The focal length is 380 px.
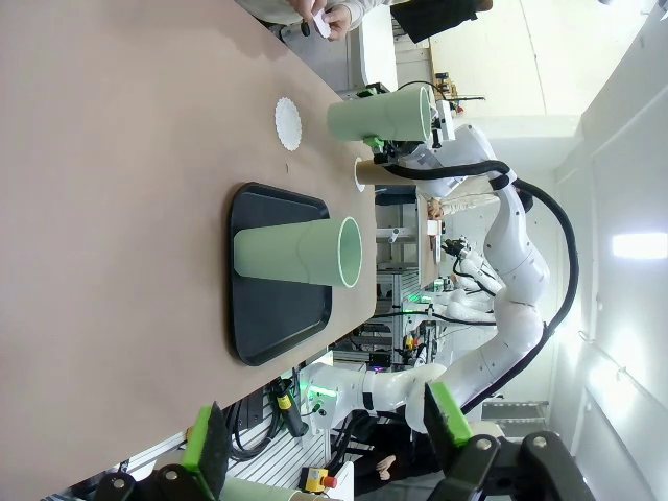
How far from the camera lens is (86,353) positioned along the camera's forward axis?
0.283m

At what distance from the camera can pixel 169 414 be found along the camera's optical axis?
1.254 ft

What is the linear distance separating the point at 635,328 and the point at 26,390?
3.250m

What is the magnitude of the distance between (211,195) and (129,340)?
0.207 m

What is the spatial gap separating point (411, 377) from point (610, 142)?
9.571ft

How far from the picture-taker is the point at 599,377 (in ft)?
8.514

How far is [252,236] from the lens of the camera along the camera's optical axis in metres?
0.487

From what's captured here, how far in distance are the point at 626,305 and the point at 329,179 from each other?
282.2 centimetres

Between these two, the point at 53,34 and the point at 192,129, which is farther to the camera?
the point at 192,129

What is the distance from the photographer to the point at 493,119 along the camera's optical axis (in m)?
3.206

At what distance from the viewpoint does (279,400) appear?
82.5cm

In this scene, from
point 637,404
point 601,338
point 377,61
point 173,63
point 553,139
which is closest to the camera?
point 173,63

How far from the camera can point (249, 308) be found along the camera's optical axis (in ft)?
1.775

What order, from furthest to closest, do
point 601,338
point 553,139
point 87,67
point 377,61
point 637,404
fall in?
point 553,139 → point 601,338 → point 637,404 → point 377,61 → point 87,67

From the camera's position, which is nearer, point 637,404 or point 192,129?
point 192,129

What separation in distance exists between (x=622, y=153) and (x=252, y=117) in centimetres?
306.2

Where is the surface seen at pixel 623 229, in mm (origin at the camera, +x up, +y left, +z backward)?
(239, -2352, -2349)

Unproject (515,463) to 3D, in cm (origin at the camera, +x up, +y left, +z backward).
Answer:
(-6.5, -5.9, -9.7)

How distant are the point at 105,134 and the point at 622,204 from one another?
129.78 inches

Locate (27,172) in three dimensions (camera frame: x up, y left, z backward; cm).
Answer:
(6.7, 23.2, -22.3)

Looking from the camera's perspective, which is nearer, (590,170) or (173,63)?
(173,63)

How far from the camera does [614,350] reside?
2.448 metres

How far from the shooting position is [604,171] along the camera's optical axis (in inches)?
101.98
